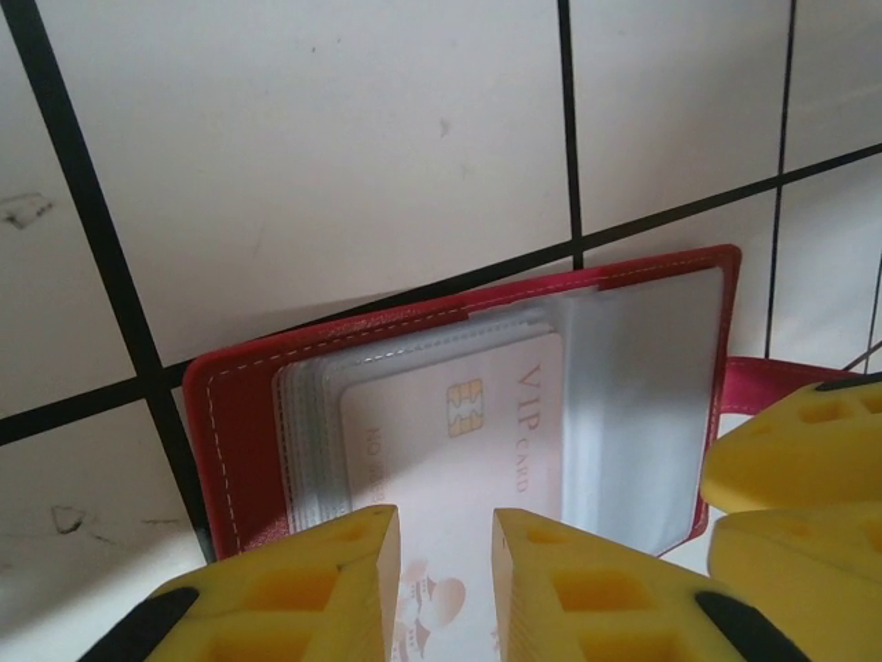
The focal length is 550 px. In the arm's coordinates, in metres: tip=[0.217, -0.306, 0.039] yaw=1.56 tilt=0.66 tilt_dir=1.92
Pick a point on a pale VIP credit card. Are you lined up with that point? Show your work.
Pale VIP credit card: pixel (463, 448)
Where the gripper would land if lowered straight down: (392, 488)
Error right in the image ~ 0.017 m
Error up in the image ~ 0.004 m
Image right, in the arm's axes = (cos(yaw), sin(yaw)) = (cos(1.56), sin(1.56)) = (0.011, 1.000)
Image up, in the arm's axes = (-sin(yaw), cos(yaw)) = (-1.000, 0.011)
Move = error right * image right + error up * image up = 0.017 * (0.011, 1.000) + 0.004 * (-1.000, 0.011) = (-0.004, 0.017) m
New position = tip + move = (0.217, -0.306) + (-0.004, 0.017) = (0.213, -0.289) m
Length of the move = sqrt((-0.004)**2 + 0.017**2) = 0.017 m
Lined up (within 0.02 m)? 0.017 < 0.02, so yes
